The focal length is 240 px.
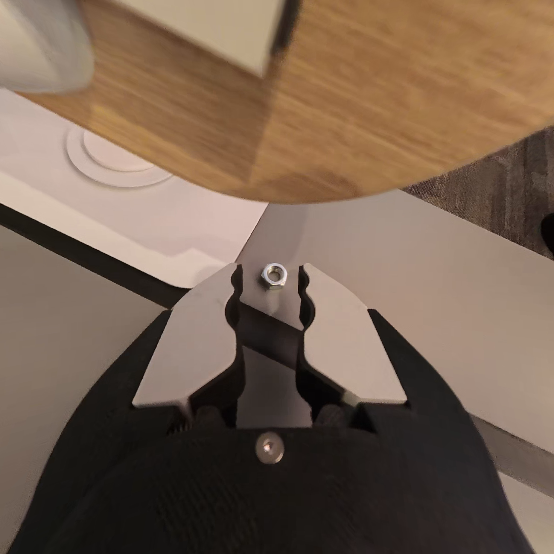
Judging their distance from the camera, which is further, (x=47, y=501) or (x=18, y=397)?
(x=18, y=397)

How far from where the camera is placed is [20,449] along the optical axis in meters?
0.115

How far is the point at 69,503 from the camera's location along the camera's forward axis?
0.044 metres

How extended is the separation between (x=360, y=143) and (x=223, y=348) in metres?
0.067

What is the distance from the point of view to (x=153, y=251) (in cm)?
15.8

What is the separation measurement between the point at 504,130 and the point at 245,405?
0.489 feet

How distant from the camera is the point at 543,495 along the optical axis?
146mm

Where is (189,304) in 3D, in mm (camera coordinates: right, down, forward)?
(-36, 11, 97)

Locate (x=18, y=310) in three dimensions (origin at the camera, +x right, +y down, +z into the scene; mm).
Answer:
(-149, 19, 136)

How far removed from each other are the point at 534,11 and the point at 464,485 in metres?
0.075

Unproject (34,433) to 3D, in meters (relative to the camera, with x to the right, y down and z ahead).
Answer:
(-0.122, 0.078, 0.118)

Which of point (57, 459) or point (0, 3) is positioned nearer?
point (0, 3)

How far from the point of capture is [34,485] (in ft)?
0.364

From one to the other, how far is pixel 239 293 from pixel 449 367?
6.05 inches

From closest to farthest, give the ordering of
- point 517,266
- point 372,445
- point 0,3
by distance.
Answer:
point 0,3 < point 372,445 < point 517,266

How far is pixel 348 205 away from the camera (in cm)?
20.5

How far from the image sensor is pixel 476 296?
192 mm

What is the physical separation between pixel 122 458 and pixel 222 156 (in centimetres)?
6.5

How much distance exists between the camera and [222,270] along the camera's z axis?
4.72 inches

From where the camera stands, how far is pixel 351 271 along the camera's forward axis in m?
0.182

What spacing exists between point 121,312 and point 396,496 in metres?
0.156

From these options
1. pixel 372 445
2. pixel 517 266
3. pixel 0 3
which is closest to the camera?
pixel 0 3
